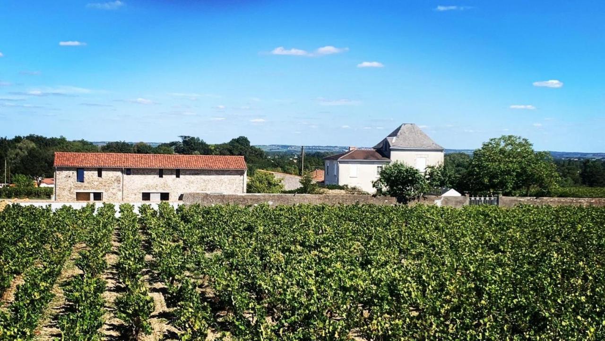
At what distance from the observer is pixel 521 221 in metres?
24.5

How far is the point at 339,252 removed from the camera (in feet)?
54.9

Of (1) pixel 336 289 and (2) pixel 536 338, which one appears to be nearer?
(2) pixel 536 338

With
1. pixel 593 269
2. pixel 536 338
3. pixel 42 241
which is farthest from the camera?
pixel 42 241

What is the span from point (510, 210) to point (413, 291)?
61.4 ft

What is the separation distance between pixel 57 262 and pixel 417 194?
22.0 metres

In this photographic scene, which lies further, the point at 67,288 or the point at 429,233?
the point at 429,233

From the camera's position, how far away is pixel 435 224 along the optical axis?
23109 millimetres

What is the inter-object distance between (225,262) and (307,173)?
24.5 m

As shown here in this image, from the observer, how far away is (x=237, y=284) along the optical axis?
12.7 metres

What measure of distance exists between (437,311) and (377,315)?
4.81 ft

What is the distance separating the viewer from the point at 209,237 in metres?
18.9

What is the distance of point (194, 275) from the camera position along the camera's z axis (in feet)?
48.1

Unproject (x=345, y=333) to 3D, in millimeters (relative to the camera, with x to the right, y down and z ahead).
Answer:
(922, 3501, 10148)

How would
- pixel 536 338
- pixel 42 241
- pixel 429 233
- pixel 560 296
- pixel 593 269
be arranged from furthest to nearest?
pixel 429 233 > pixel 42 241 > pixel 593 269 > pixel 560 296 > pixel 536 338

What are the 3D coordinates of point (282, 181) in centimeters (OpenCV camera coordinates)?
(-206, 112, 4953)

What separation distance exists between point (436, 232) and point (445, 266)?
20.4ft

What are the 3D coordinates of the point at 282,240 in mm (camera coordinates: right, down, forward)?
(-786, 2747, 18422)

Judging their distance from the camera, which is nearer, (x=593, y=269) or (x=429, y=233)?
(x=593, y=269)

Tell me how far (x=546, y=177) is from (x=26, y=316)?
38.1 m

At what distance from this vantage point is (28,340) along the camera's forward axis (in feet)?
29.9

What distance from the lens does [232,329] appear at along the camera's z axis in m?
11.1

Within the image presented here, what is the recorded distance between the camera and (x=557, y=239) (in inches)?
804
